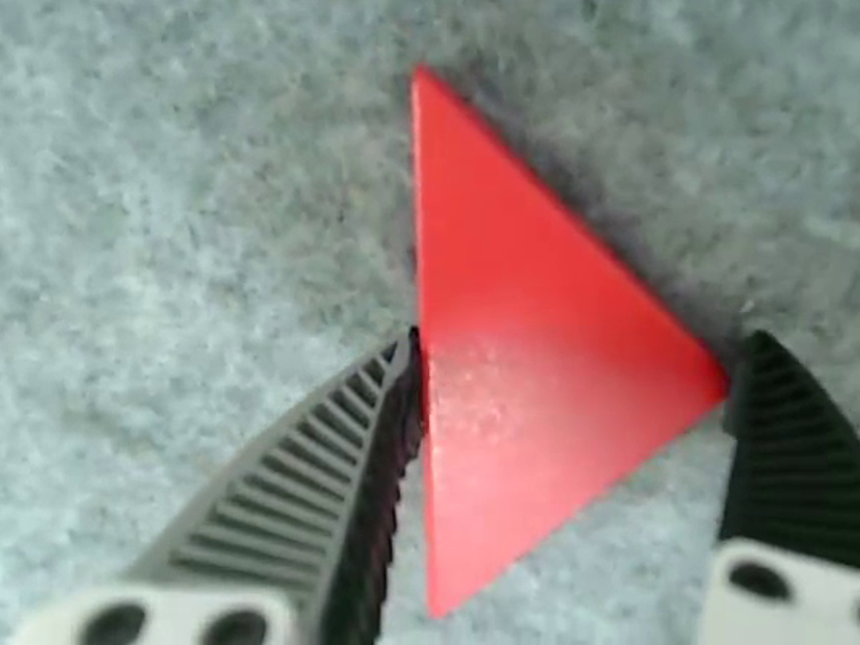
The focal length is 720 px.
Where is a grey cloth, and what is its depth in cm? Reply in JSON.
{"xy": [751, 72], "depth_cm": 10.3}
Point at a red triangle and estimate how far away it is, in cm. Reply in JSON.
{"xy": [564, 373], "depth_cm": 11.1}
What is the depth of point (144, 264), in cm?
11.6
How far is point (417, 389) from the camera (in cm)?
11.4
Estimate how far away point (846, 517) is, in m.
0.084
